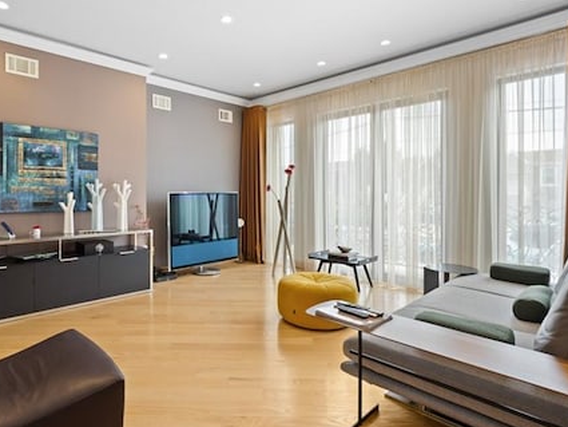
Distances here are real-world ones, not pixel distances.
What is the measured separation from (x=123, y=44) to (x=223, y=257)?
320 centimetres

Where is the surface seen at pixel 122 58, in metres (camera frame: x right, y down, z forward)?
(-2.00, -1.91, 4.07)

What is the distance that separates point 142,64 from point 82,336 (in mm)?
3602

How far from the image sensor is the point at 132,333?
2.99 meters

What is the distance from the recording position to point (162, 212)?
16.7 ft

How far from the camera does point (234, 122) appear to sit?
6038 mm

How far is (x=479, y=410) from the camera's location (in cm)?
169

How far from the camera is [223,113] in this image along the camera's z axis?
584 cm

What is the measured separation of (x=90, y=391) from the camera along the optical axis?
56.7 inches

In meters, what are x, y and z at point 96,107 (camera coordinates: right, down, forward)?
(-2.25, -1.27, 3.97)

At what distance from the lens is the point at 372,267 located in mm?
4894

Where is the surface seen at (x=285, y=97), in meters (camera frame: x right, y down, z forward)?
(0.00, -1.89, 5.68)

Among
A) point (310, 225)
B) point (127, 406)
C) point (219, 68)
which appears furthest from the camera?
point (310, 225)

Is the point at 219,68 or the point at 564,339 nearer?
the point at 564,339

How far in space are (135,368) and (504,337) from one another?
2.17 m

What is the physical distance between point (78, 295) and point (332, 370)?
2646 millimetres

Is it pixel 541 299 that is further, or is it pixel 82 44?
pixel 82 44

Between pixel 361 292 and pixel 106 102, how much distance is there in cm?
382

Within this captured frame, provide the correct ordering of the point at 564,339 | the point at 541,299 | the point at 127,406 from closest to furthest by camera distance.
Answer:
the point at 564,339 < the point at 127,406 < the point at 541,299

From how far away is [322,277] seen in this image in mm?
3566

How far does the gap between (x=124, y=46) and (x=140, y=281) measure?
2.73 metres

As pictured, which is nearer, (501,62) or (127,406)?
(127,406)

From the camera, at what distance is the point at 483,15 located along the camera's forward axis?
3.45 metres
